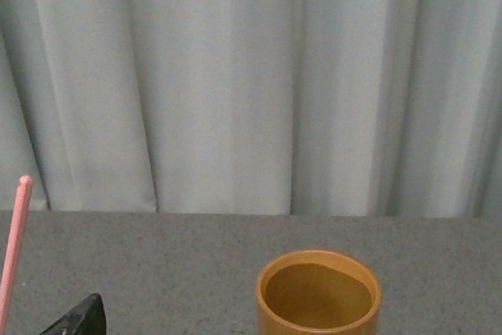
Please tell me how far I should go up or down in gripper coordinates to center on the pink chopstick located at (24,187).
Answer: down 3.2 inches
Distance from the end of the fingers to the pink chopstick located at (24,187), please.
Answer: approximately 10.3 inches
